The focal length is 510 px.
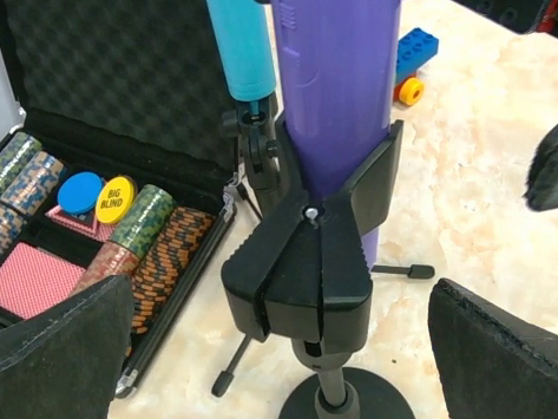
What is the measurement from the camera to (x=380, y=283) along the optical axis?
0.455m

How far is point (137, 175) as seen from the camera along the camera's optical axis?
0.520 metres

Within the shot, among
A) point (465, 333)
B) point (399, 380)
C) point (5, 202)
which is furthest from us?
point (5, 202)

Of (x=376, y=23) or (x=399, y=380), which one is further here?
(x=399, y=380)

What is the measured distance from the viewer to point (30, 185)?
1.732ft

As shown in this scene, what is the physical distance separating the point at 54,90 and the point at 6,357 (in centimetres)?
53.7

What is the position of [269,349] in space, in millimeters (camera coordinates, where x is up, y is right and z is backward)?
(-122, -8, -439)

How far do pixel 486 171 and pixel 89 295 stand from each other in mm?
455

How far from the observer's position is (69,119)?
1.873 feet

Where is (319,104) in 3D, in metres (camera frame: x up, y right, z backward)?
(0.030, 0.012, -0.149)

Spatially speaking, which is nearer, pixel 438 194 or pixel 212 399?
pixel 212 399

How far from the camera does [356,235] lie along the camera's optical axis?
14.5 centimetres

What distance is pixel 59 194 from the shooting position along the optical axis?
536mm

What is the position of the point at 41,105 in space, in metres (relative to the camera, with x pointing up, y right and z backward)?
(0.119, -0.272, -0.584)

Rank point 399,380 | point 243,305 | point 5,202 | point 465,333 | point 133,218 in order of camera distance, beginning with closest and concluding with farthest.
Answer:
point 465,333 < point 243,305 < point 399,380 < point 133,218 < point 5,202

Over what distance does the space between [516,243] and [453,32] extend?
284 millimetres

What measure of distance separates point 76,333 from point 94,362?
1.4 centimetres

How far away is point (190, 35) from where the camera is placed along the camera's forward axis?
0.440 m

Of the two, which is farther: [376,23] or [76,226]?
[76,226]

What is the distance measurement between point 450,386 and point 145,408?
360 mm

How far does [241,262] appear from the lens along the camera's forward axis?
0.144 meters

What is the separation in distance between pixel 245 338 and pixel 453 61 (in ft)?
1.271

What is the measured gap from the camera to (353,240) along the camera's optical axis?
0.474 ft
